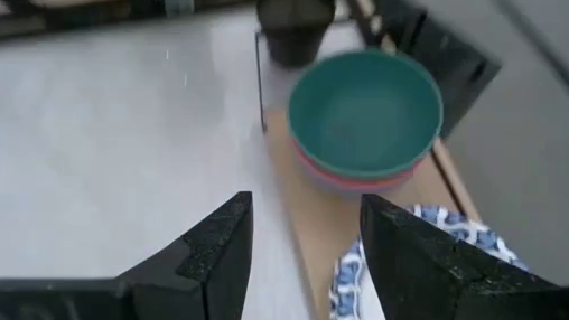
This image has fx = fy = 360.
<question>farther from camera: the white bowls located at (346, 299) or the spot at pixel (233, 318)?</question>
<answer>That would be the white bowls located at (346, 299).</answer>
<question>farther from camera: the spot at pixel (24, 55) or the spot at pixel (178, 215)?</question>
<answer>That would be the spot at pixel (24, 55).</answer>
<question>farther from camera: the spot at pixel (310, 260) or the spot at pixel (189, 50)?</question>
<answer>That would be the spot at pixel (189, 50).</answer>
